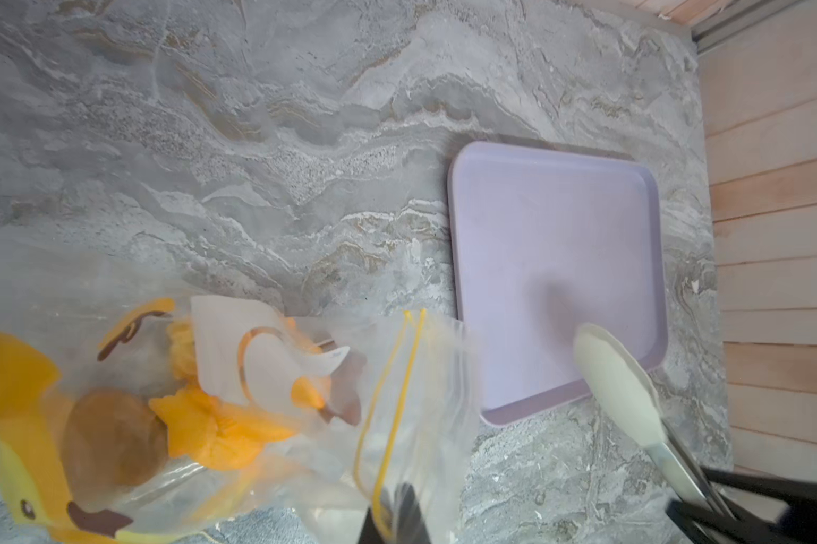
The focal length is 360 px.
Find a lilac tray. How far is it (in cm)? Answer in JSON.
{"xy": [556, 217], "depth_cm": 34.6}
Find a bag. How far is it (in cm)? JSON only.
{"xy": [181, 407], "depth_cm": 16.6}
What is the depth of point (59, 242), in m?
0.17
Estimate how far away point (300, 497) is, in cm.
21.4
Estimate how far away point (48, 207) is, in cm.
17.3
